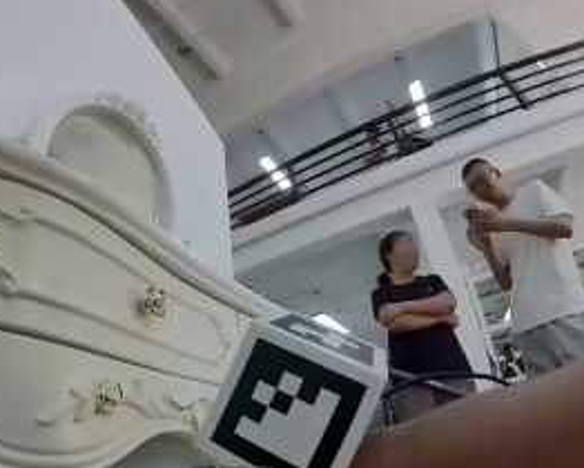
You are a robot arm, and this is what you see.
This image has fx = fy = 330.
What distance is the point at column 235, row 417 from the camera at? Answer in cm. 12.6 centimeters or so.
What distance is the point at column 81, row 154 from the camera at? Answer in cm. The depth is 85.2 centimeters.
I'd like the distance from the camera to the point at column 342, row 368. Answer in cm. 13.1 centimeters.
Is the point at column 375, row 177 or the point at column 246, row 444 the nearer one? I'd say the point at column 246, row 444.
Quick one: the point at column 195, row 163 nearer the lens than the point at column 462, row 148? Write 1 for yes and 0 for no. 1
